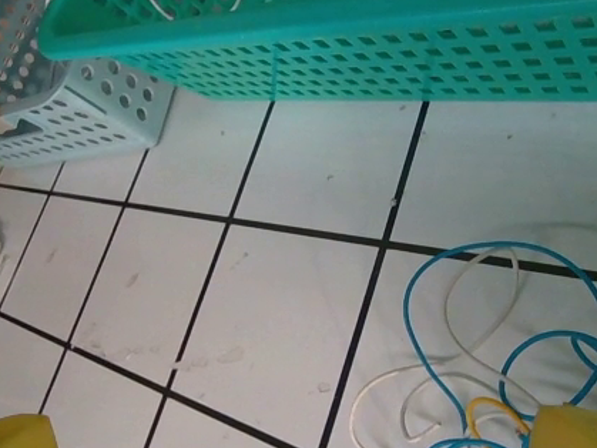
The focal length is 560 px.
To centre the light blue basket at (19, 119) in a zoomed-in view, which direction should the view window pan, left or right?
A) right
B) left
B

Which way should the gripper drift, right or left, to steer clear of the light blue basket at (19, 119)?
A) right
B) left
A

